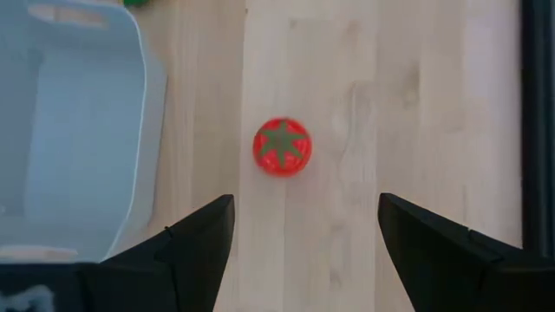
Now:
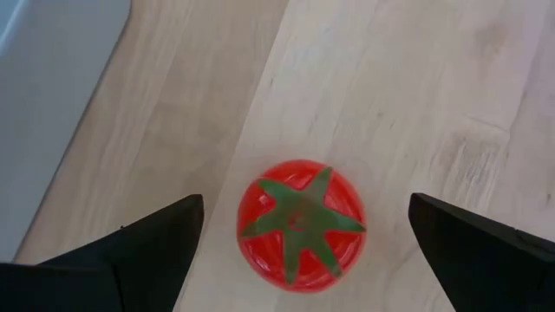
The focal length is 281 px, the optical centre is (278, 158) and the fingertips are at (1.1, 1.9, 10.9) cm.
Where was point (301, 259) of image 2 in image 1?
[285, 157]
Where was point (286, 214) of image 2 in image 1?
[274, 141]
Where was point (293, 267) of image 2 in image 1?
[283, 161]
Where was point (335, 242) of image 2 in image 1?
[297, 145]
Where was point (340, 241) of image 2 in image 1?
[299, 144]
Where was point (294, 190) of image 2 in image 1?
[276, 133]
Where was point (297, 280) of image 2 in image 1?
[286, 165]
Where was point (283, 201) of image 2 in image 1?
[271, 136]
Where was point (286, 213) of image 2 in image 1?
[274, 140]
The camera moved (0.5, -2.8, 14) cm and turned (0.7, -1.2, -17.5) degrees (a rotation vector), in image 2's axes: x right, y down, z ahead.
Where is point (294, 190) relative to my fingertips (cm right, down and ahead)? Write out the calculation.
Match in image 1: (276, 133)
Lens distortion: small
Corrected for the turn = (276, 133) rotated by (-0.7, 1.2, 17.5) degrees = (289, 138)
Parallax in y = 138 - 190 = -52 px
Pixels from centre = 138 - 158 = -20 px
Depth = (focal length * move down - pixels from centre * move ahead) / parallax = (281 * (-2.8) - (-20) * 14) / (-52) = (-786.8 - (-280)) / (-52) = -506.8 / (-52) = 9.7 cm
Right of the camera = (x - centre x) * depth / focal length = (294 - 278) * 9.7 / 281 = 0.6 cm
Down from the camera = (y - centre y) * depth / focal length = (190 - 158) * 9.7 / 281 = 1.1 cm
Offset = (right, down, depth) - fingertips = (0.6, 1.1, 9.7) - (1.1, 1.9, 10.9) = (-0.5, -0.8, -1.2) cm
Would closing now pinch that exact spot? maybe
